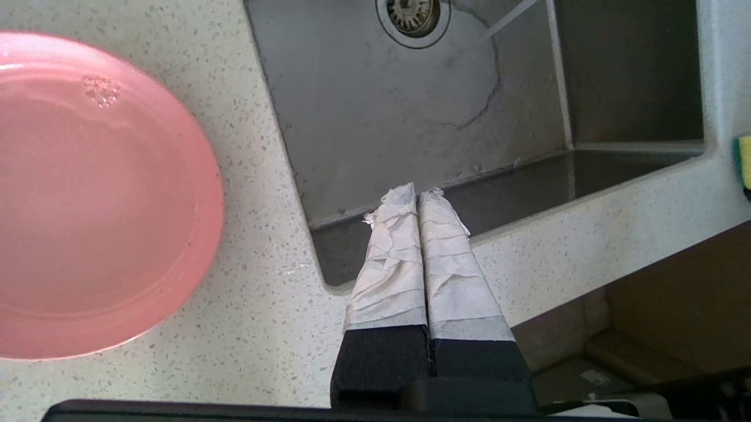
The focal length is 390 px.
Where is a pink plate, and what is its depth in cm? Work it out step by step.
Position in the image: (88, 193)
Edge pixels: (112, 55), (112, 347)
Size in the image = 347 − 55 = 292 px
Actual size ≈ 18.4 cm
Depth = focal length × actual size ÷ size in the image = 390 × 18.4 ÷ 292 = 24.6 cm
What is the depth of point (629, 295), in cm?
133.1
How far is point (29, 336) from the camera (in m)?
0.239
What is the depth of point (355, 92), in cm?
53.7
